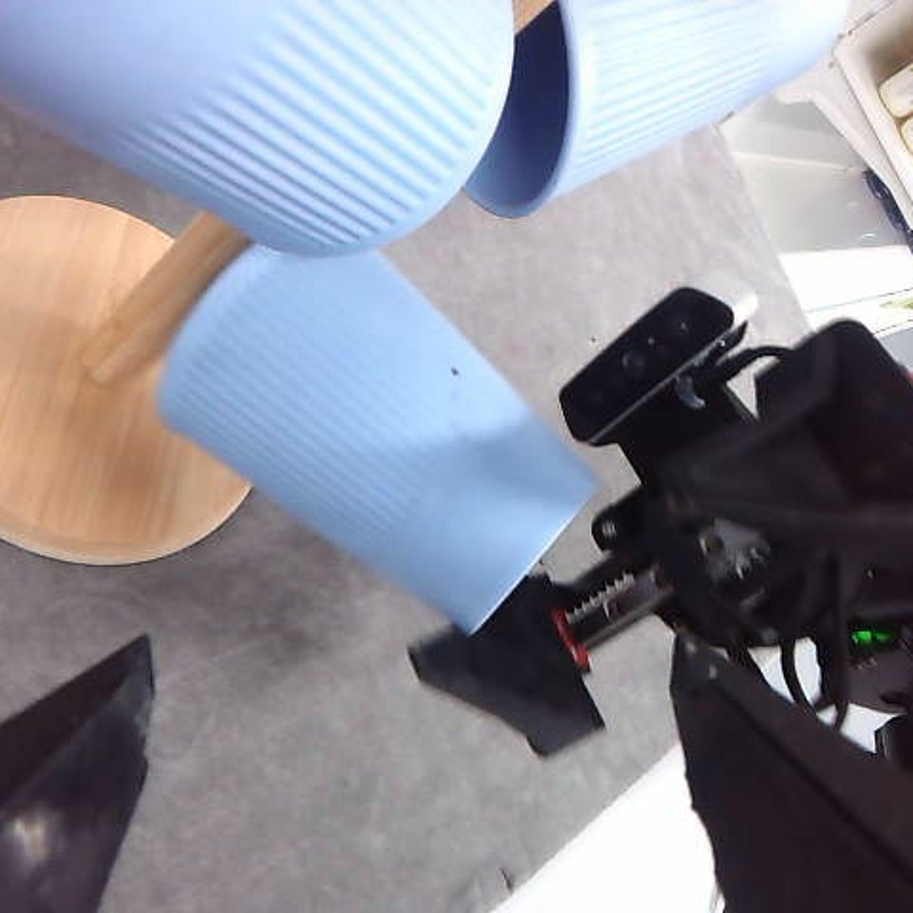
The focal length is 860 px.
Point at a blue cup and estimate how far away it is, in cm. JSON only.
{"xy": [316, 371], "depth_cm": 22.6}
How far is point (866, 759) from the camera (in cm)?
9.1
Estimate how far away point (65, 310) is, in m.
0.335
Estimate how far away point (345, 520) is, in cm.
24.2
